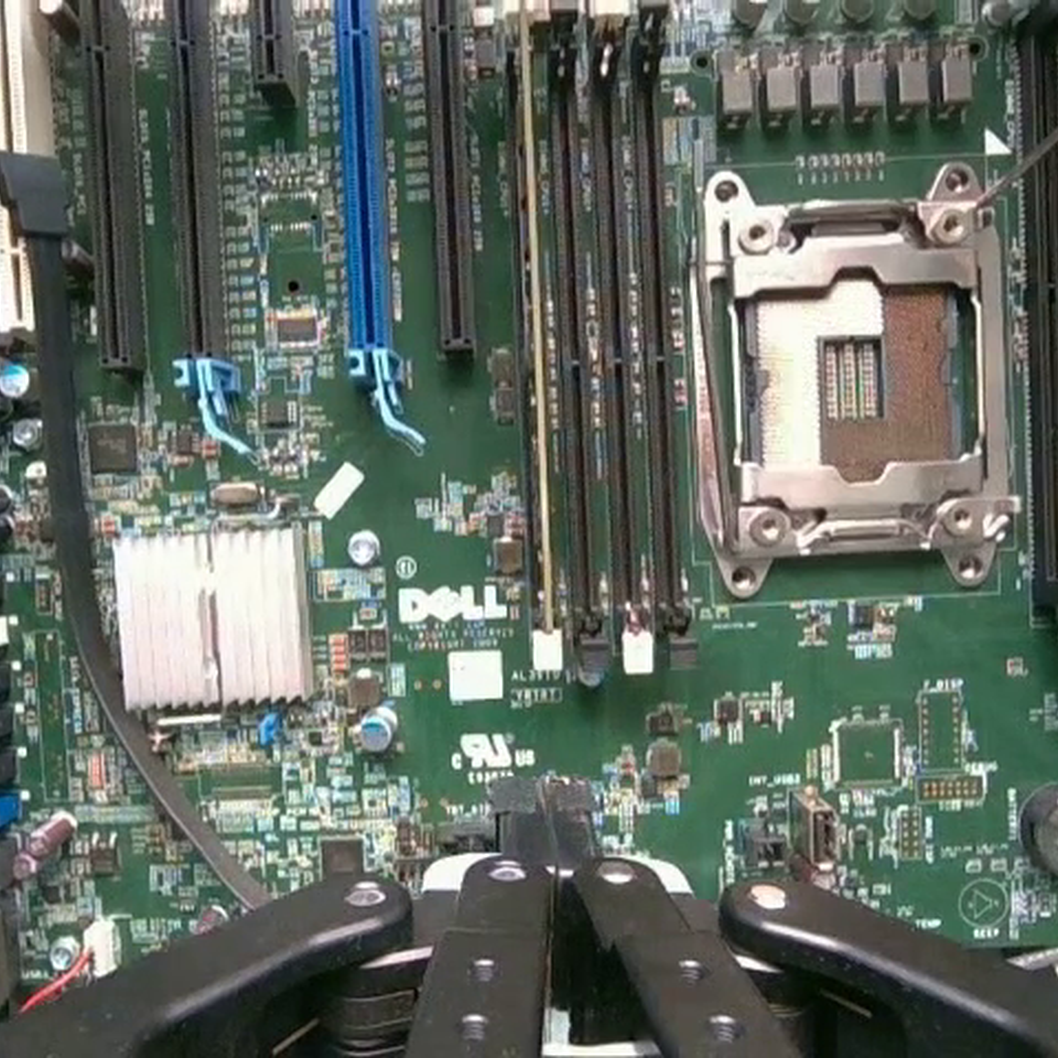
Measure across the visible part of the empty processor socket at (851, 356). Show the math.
Real size ≈ 8.4 cm
Endpoints: (844, 204), (861, 552)
Size in pixels = √((861 − 844)² + (552 − 204)²) = 348 px
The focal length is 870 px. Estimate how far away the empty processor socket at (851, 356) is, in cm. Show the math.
Depth = focal length × real size ÷ size in pixels = 870 × 8.4 ÷ 348 = 21.0 cm
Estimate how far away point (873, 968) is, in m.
0.088
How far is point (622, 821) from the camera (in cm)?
21.7
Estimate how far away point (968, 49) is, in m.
0.209
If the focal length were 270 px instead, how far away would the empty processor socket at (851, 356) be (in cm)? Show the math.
Depth = focal length × real size ÷ size in pixels = 270 × 8.4 ÷ 348 = 6.5 cm
